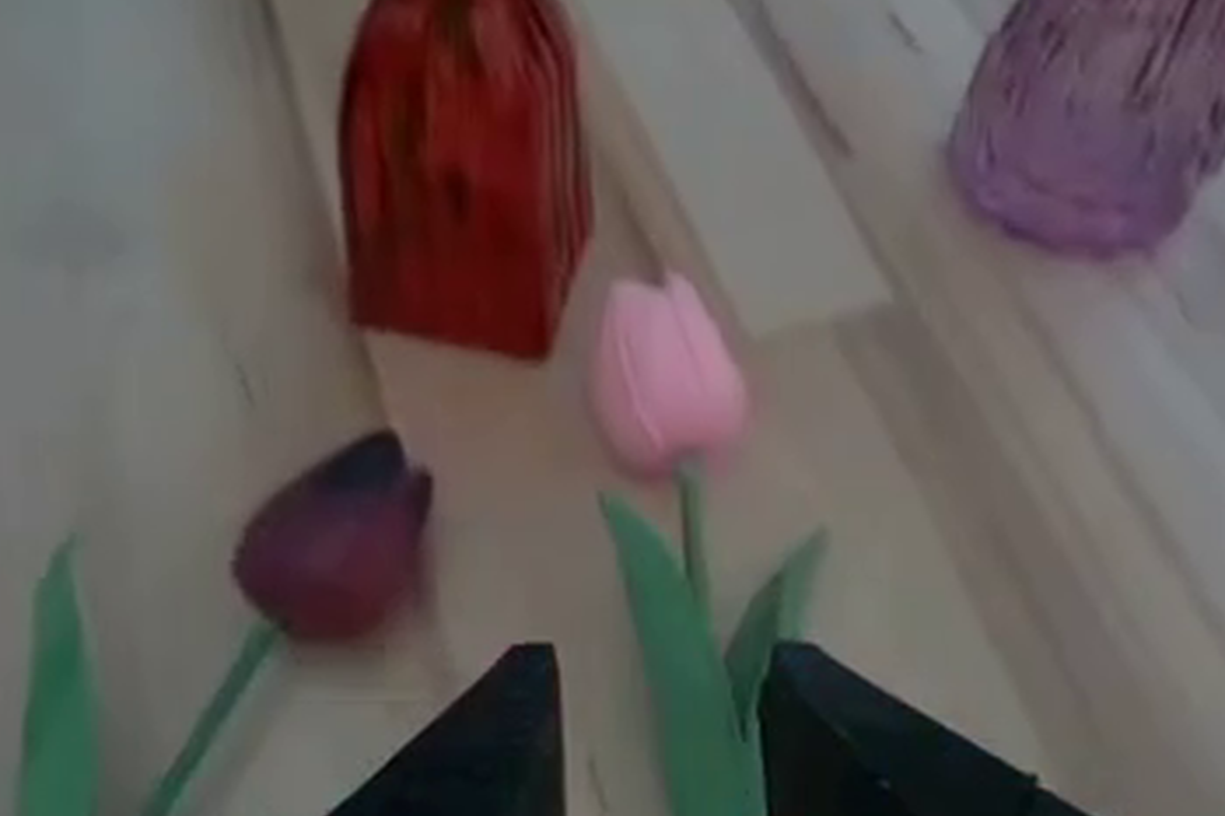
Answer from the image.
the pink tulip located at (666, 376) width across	32 mm
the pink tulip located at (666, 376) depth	253 mm
